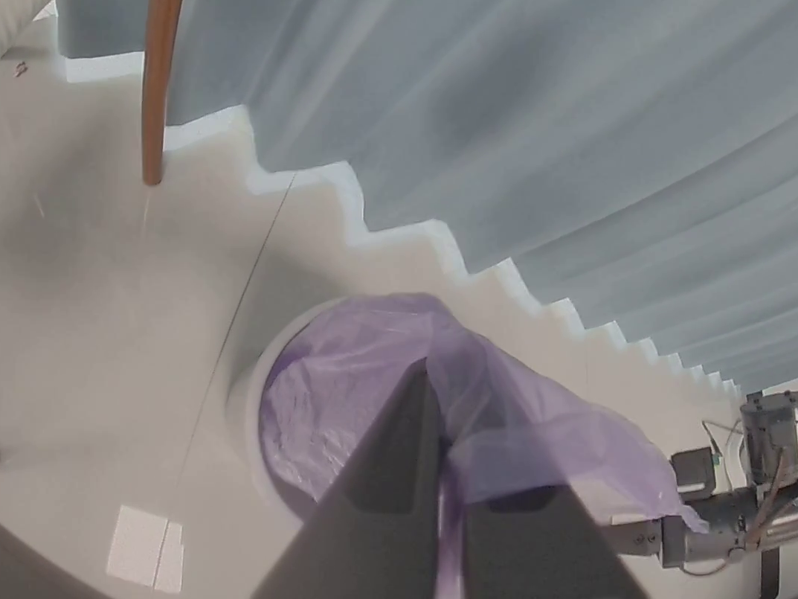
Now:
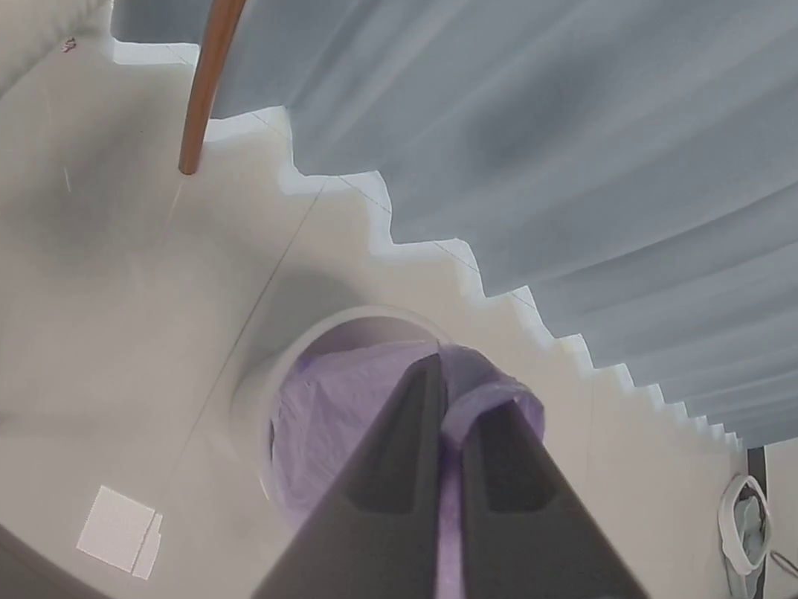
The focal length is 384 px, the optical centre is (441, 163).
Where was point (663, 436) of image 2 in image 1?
[660, 390]
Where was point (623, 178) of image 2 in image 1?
[592, 141]
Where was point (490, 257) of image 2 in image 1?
[469, 234]
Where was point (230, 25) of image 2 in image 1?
[170, 29]
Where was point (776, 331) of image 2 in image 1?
[760, 278]
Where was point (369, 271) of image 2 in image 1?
[348, 261]
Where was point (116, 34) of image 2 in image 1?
[65, 52]
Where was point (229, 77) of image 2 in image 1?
[179, 81]
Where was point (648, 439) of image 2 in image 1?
[647, 394]
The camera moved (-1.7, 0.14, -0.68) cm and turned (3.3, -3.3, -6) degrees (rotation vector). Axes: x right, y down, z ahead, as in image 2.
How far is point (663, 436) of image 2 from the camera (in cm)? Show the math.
In image 1: (660, 390)
Lens distortion: too large to triangulate
Depth ≈ 92.5 cm
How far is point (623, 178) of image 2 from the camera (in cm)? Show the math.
In image 1: (592, 141)
Lens distortion: too large to triangulate
Depth ≈ 53.9 cm
